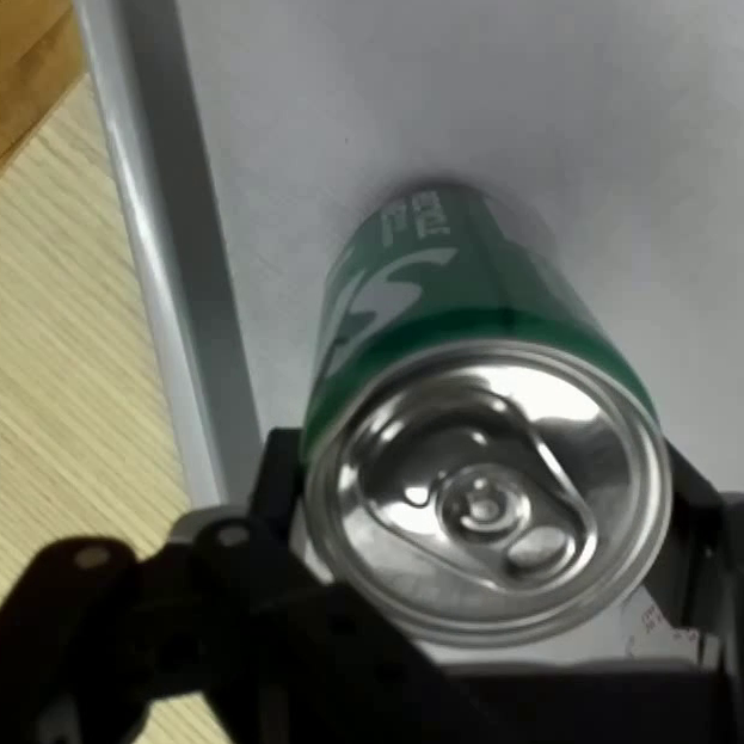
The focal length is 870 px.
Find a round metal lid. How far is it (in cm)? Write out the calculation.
Pixel: (486, 498)
Edge pixels: (367, 395), (627, 592)
Apparent size = √((627 - 367)² + (592 - 395)²) = 326 px
True size ≈ 5.2 cm
Distance from the camera = focal length × true size / apparent size = 870 × 5.2 / 326 = 13.9 cm
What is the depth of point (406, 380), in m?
0.13
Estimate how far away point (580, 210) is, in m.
0.21
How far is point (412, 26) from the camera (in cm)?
20.5
